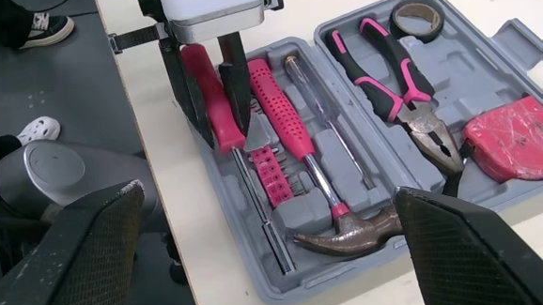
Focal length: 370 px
- As the frame is displayed, does the tape roll sit down or up from the tool case seen at (477, 75)?
- Up
- Is the tape roll too wide to be grasped by fingers that can open only to 6 cm? True or false?
- False
- The spot occupied by the pliers seen at (412, 110) is where the tool case seen at (477, 75) needs to end up; what move in the camera's left/right, up/down and forward/back directions gets it there? Give it in centimetres.
- Left by 5.6 cm; down by 2.9 cm; back by 1.0 cm
- Which way sideways should the tape roll move so that it sits halfway across the photo horizontally?
- Left
